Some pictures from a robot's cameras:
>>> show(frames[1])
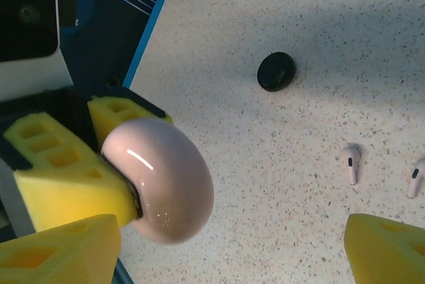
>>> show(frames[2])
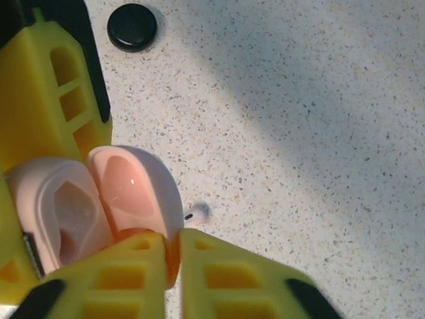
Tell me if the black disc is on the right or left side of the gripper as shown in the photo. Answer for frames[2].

left

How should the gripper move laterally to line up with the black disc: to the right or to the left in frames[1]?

right

